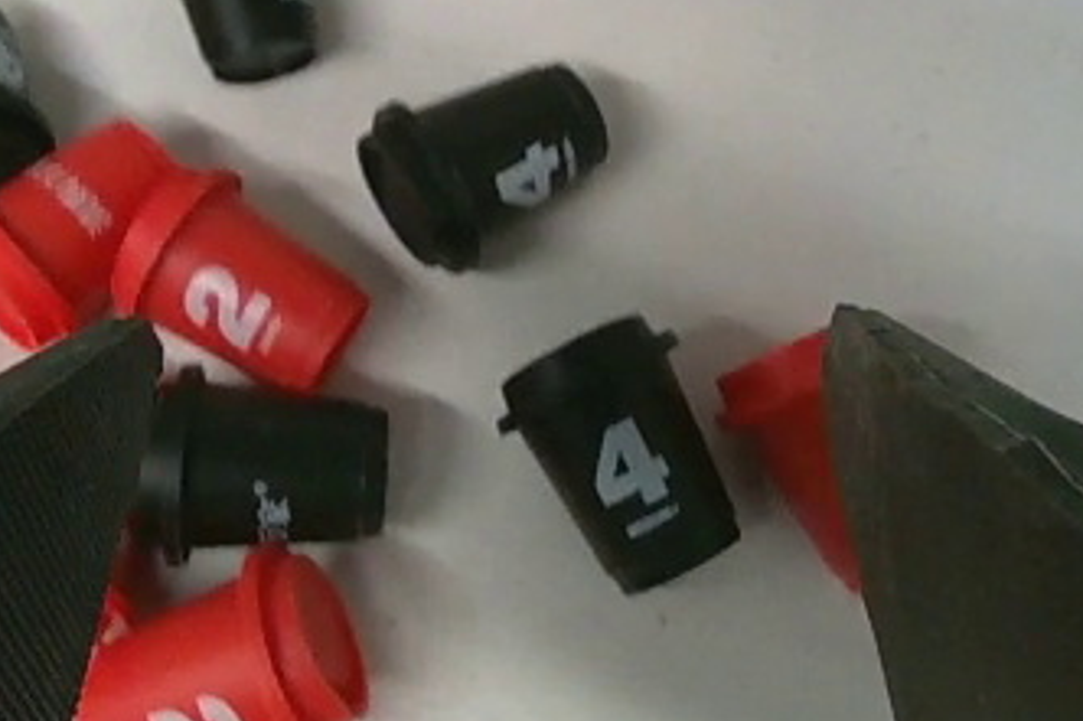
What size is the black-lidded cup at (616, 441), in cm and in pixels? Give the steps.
Actual size ≈ 4.3 cm
Edges: (567, 343), (683, 573)
Size in the image = sqrt((683 - 567)^2 + (573 - 343)^2) = 258 px
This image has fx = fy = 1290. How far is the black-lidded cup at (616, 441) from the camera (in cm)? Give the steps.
Distance = focal length * actual size / size in the image = 1290 * 4.3 / 258 = 21.5 cm
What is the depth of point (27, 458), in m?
0.113
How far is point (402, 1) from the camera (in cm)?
29.1
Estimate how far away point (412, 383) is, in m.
0.256
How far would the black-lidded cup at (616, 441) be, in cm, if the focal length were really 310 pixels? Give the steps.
Distance = focal length * actual size / size in the image = 310 * 4.3 / 258 = 5.2 cm
